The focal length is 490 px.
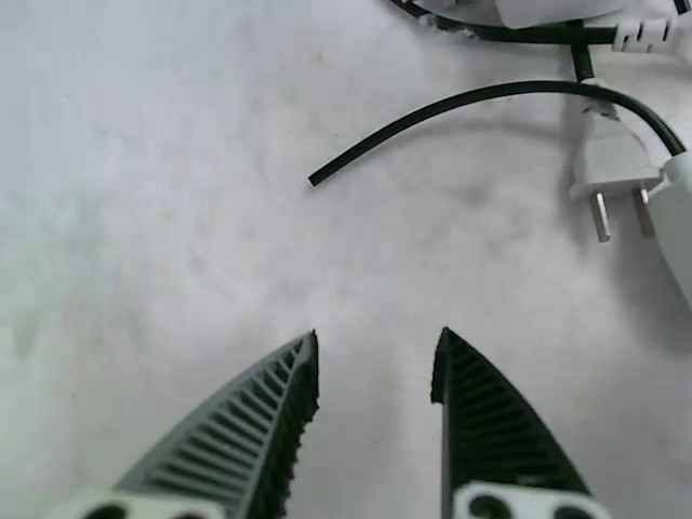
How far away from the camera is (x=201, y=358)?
0.521 ft

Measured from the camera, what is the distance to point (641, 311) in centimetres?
13.8

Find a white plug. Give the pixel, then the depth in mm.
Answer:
(611, 162), 146 mm

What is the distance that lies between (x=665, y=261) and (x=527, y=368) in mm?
50

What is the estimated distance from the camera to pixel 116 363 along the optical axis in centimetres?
16.4

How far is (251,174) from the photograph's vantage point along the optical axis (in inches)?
6.81

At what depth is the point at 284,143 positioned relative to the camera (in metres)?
0.174

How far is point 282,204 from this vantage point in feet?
0.550

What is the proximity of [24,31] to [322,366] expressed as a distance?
0.199 metres

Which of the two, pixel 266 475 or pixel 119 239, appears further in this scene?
pixel 119 239

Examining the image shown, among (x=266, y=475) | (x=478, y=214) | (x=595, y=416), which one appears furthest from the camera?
(x=478, y=214)

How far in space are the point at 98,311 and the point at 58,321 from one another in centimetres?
1.6

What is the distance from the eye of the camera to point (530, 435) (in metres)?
0.090

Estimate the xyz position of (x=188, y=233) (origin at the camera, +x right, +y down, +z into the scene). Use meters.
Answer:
(-0.055, -0.010, 0.172)

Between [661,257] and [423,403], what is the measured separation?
0.080 meters

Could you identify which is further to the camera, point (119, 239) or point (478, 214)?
point (119, 239)

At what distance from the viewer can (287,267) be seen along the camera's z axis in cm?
16.1

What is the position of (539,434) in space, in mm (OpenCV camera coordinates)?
(35, 32, 90)
